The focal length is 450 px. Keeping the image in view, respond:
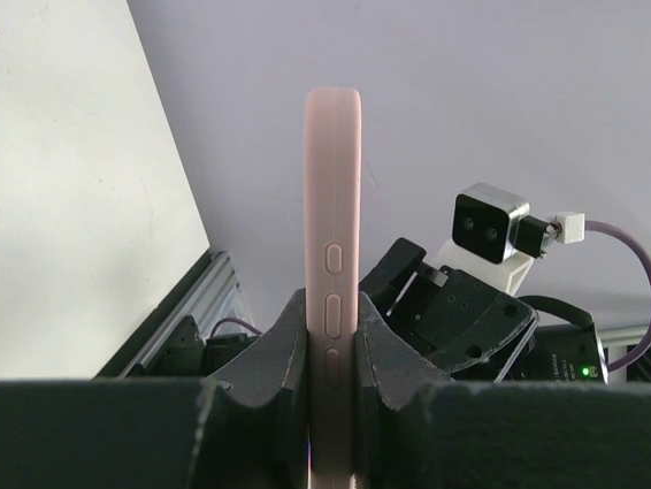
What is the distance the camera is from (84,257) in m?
0.501

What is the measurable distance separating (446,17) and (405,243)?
512mm

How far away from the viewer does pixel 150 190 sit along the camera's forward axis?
2.146 ft

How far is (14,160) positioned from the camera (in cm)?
43.1

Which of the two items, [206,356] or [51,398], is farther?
[206,356]

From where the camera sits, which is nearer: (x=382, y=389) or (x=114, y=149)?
(x=382, y=389)

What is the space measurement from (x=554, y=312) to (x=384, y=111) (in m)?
0.496

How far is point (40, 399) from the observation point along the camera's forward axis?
0.112 feet

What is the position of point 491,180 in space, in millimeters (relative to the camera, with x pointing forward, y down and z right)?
(764, -110, 285)

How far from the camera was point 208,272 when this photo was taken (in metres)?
0.801

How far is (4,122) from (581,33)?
74.7 cm

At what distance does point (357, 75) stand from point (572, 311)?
1.733 feet

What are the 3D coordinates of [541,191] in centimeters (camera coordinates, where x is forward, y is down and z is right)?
(76.2, -9.1, 37.1)

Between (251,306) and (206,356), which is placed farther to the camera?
(251,306)

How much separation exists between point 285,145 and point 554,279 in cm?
55.2

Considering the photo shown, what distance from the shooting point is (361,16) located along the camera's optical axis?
0.685 metres

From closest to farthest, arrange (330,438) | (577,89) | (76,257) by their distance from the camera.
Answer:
(330,438)
(76,257)
(577,89)

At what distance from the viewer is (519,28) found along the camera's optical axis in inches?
26.11

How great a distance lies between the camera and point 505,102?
709 millimetres

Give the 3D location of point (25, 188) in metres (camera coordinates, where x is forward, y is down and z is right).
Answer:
(0.438, -0.054, -0.288)

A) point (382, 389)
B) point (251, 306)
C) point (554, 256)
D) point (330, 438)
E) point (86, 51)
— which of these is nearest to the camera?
point (382, 389)

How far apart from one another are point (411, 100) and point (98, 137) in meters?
0.461

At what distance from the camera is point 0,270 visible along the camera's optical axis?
0.398m
